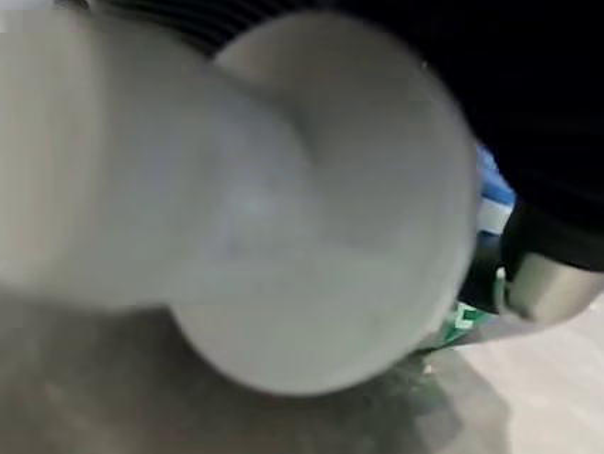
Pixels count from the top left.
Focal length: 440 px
[INFO] spatial distance the surface at (518, 283) to the surface at (407, 334) (mm): 37
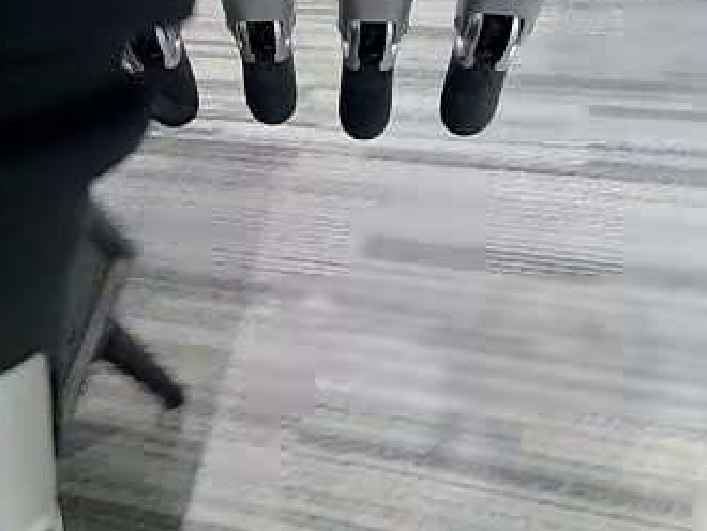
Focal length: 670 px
[INFO] spatial distance the surface at (540, 418) to the surface at (275, 354) (mm): 241
